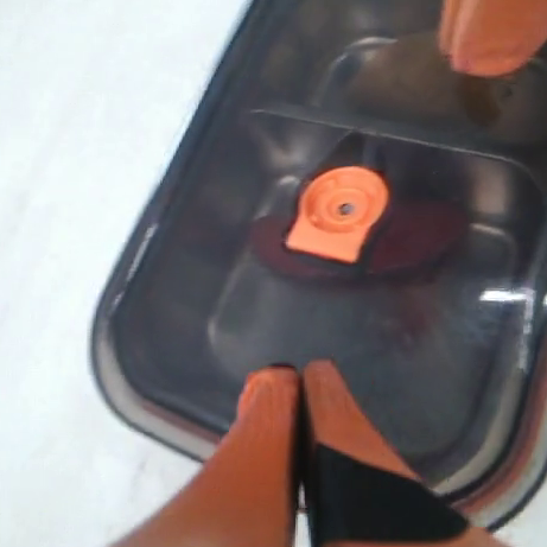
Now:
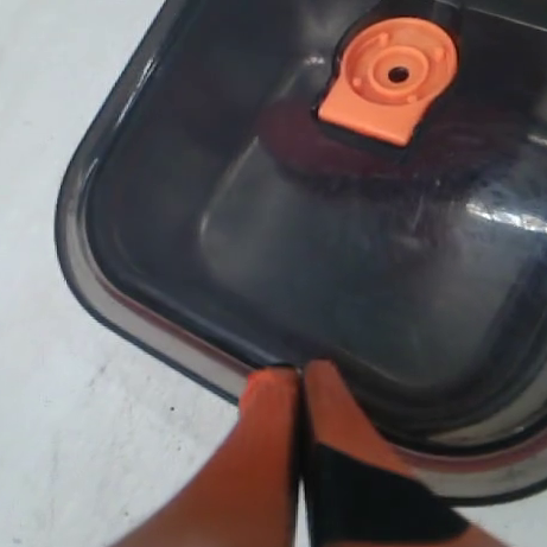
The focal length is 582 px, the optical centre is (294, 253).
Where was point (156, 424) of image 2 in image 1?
hidden
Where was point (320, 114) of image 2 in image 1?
[289, 245]
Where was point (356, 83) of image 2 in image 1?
[314, 219]
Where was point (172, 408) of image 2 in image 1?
hidden
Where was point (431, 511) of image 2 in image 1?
on the gripper
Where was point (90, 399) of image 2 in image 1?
[133, 495]
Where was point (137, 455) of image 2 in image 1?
hidden
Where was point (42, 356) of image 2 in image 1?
[88, 462]
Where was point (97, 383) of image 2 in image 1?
[137, 481]
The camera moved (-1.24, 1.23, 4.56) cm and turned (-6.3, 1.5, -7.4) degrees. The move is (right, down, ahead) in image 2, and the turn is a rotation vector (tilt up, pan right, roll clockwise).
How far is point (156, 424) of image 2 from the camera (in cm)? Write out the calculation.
Match in image 1: hidden, so can't triangulate
Depth ~ 22.2 cm
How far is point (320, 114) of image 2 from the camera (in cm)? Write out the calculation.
Match in image 1: (289, 245)
Lens distortion: small
Without the rotation = (289, 245) rotated by (6.3, -1.5, 7.4) degrees = (279, 179)
Parallax in y = 179 - 114 = 65 px
Pixels from centre = 179 - 253 = -74 px
Depth = (focal length * move down - pixels from centre * move ahead) / parallax = (582 * 1.23 - (-74) * 4.56) / 65 = (715.86 - (-337.44)) / 65 = 1053.3 / 65 = 16.2 cm
